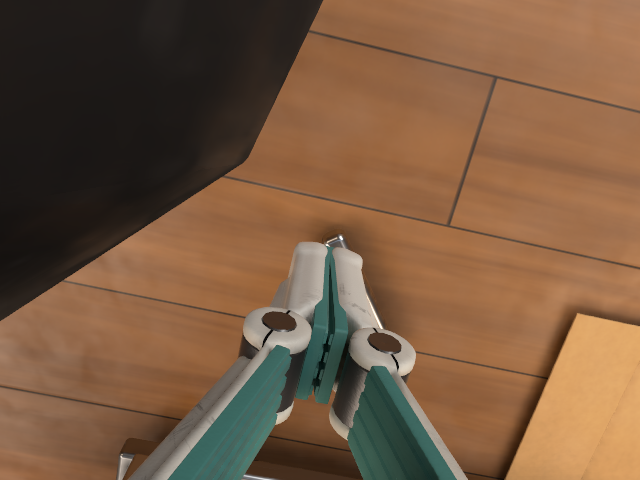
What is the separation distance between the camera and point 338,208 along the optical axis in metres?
0.337

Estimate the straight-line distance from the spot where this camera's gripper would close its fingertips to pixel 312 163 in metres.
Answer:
0.171

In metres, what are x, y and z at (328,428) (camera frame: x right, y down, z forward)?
(0.007, 0.150, 0.395)

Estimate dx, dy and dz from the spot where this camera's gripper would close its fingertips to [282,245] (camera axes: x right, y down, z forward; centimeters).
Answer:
(-2.7, -1.5, 17.4)

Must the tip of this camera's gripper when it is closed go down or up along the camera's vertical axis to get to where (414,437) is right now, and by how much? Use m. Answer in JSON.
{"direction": "down", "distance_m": 0.020}

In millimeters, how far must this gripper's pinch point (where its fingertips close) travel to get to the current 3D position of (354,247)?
177

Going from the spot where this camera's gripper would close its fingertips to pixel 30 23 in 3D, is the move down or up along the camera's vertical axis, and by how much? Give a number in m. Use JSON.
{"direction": "up", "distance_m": 0.037}

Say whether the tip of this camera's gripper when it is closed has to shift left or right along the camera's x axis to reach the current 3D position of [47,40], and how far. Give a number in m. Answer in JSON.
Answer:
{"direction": "left", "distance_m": 0.026}

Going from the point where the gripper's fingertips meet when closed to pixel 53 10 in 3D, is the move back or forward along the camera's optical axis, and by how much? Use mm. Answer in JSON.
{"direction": "back", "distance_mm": 127}

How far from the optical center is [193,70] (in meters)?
0.072

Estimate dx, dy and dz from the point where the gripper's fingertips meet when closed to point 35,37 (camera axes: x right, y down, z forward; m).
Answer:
(-0.026, -0.037, -0.127)

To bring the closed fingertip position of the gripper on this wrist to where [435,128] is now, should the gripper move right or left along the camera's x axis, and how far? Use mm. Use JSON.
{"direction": "right", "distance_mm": 74}

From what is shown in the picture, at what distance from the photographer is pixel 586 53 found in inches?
12.05

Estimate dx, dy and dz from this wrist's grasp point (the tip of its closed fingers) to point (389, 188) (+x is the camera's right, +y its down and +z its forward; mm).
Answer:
(46, -53, 162)

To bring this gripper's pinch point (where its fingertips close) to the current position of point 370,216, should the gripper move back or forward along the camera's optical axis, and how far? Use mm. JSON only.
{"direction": "forward", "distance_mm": 168}

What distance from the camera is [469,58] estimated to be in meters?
0.307

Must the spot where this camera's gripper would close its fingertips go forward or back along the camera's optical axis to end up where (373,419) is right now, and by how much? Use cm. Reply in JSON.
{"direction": "back", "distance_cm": 6.0}
